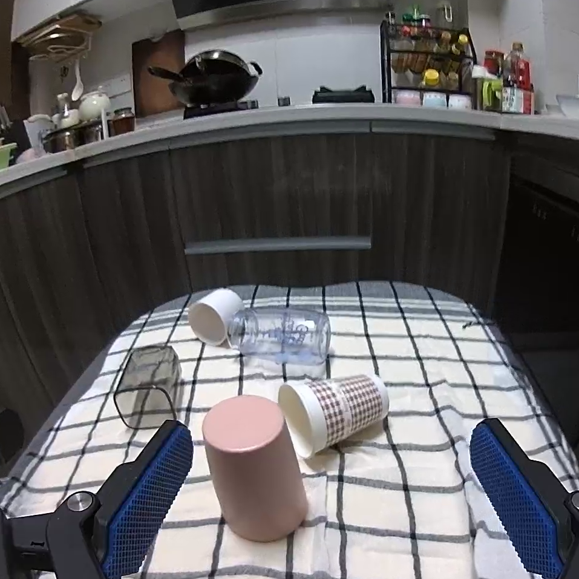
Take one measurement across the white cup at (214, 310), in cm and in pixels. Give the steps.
True size ≈ 8.4 cm
Edge pixels: (200, 340), (225, 288)
Apparent size = sqrt((225 - 200)^2 + (340 - 288)^2) = 58 px
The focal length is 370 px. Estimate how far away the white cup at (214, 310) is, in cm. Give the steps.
Distance from the camera = focal length * true size / apparent size = 370 * 8.4 / 58 = 53.6 cm
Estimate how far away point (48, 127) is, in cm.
120.4
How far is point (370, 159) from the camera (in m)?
0.97
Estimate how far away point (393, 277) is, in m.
1.15
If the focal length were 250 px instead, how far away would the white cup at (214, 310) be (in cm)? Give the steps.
Distance from the camera = focal length * true size / apparent size = 250 * 8.4 / 58 = 36.2 cm
